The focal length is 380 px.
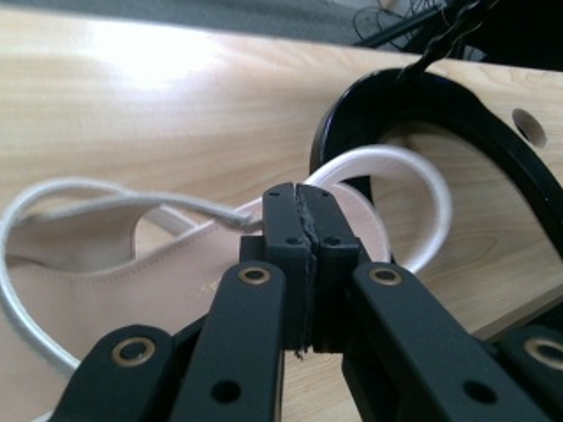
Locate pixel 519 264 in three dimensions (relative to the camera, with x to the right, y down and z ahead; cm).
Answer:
(18.4, 4.2, 30.7)

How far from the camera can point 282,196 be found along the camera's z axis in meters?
0.107

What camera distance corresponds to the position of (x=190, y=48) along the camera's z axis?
0.248m

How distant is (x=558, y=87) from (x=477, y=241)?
34.2 centimetres

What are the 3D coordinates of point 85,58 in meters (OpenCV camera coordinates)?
(-0.111, -0.086, 0.208)

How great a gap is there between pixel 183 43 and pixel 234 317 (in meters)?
0.232

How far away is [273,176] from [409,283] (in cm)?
16.7

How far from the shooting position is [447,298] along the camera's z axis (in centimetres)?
25.7

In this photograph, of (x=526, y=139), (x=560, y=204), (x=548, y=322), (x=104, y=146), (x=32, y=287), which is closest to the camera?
(x=32, y=287)

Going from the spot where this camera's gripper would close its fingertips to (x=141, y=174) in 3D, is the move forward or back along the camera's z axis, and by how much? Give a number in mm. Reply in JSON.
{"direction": "forward", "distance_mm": 83}

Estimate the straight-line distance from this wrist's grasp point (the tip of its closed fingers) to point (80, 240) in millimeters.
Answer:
107

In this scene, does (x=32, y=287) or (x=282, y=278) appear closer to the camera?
(x=282, y=278)

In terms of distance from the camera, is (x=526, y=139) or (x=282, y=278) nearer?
(x=282, y=278)

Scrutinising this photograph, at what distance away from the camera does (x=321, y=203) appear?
10.2 cm

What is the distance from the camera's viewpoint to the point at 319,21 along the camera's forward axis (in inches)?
59.97

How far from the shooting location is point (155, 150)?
0.205 meters

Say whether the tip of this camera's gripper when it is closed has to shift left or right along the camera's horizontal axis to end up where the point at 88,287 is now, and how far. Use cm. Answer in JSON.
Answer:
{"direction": "left", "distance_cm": 8.8}

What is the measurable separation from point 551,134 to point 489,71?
0.096m

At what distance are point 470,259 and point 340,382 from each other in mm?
147

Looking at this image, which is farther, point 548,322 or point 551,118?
point 551,118

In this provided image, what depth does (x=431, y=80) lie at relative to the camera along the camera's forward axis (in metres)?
0.335

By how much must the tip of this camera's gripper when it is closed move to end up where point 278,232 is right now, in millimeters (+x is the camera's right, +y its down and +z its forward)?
(-3, 3, -26)

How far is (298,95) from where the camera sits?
0.275 m

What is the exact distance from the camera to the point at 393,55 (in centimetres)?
35.8

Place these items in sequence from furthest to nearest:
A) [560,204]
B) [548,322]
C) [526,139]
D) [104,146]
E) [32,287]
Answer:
[526,139], [560,204], [548,322], [104,146], [32,287]

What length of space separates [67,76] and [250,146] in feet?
0.357

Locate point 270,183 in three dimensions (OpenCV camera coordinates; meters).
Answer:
(-0.007, -0.016, 0.231)
